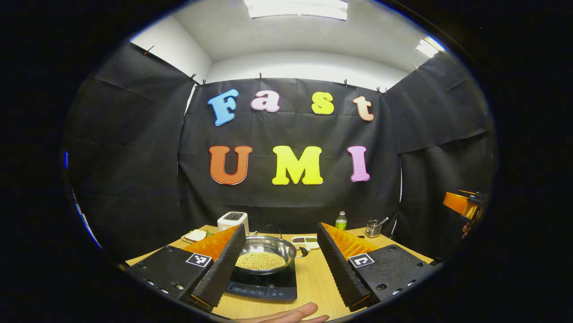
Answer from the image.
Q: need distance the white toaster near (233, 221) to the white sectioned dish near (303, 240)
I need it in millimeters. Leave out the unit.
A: 400
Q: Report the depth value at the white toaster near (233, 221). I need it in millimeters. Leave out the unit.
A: 617
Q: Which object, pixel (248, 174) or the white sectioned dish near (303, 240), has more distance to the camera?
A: pixel (248, 174)
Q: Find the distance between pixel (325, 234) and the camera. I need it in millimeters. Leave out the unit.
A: 112
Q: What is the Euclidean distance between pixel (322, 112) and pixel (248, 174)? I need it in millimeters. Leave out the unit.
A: 782
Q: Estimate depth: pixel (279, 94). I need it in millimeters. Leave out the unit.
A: 1048
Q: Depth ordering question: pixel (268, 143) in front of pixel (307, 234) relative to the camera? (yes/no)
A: no
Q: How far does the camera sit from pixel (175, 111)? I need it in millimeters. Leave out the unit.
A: 823
